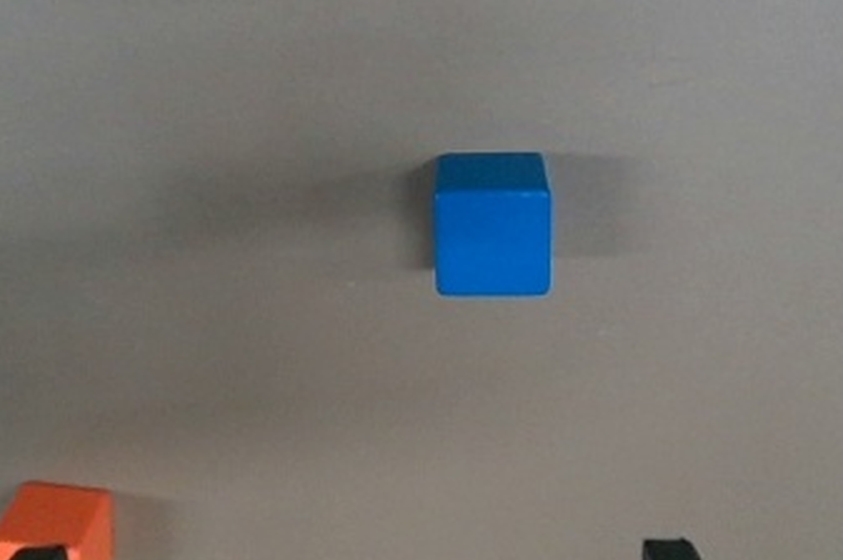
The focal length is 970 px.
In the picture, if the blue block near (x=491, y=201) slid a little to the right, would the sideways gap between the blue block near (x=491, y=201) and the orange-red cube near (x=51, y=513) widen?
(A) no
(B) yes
B
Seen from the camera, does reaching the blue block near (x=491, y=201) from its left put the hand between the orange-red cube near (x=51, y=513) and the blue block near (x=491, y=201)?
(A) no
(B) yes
B
